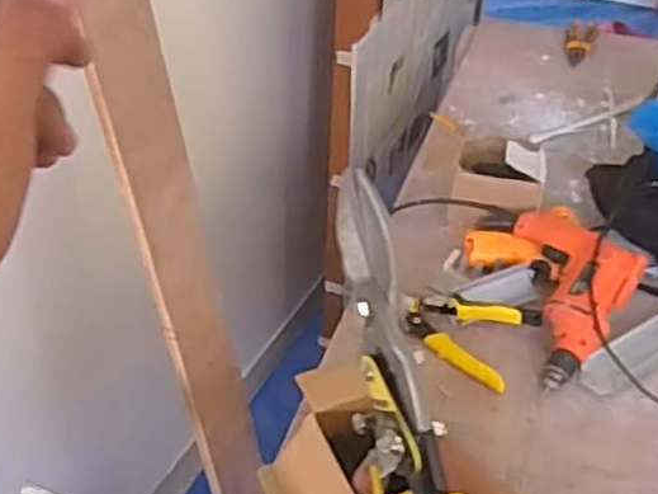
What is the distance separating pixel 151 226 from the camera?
895mm

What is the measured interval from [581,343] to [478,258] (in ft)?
0.614

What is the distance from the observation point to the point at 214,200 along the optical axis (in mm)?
1586

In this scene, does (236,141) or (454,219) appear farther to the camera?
(236,141)

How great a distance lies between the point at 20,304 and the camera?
41.60 inches

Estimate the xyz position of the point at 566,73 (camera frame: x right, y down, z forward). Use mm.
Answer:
(429, -317, 1609)

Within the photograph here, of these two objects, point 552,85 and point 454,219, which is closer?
point 454,219

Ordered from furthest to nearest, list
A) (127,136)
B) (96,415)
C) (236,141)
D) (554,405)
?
(236,141) > (96,415) > (554,405) > (127,136)

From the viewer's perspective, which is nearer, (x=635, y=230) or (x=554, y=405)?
(x=554, y=405)

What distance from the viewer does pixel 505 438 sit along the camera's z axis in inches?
38.43

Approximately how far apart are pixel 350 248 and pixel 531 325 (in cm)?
78.5

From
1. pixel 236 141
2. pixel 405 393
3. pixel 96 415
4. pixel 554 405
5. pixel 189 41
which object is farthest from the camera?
pixel 236 141

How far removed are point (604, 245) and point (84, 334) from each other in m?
0.696

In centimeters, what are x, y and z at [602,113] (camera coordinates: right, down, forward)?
(45.6, -22.4, 148.7)

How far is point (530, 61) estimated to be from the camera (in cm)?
163.8

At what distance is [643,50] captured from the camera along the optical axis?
5.369ft

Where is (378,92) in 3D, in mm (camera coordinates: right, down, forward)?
(84, -269, 1500)

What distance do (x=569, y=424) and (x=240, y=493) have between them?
0.432 meters

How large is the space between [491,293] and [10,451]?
0.678m

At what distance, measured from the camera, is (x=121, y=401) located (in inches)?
50.17

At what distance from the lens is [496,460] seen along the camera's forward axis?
0.956m

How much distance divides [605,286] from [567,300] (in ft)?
0.154

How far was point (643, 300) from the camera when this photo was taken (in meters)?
1.181
